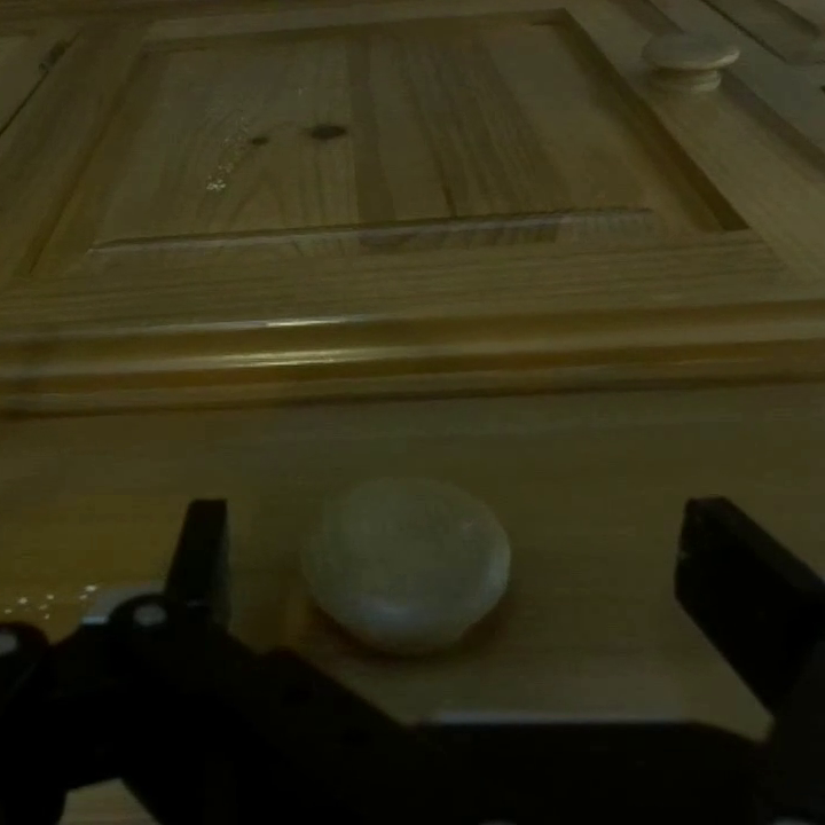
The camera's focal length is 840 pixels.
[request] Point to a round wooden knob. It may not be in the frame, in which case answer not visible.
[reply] (410,565)
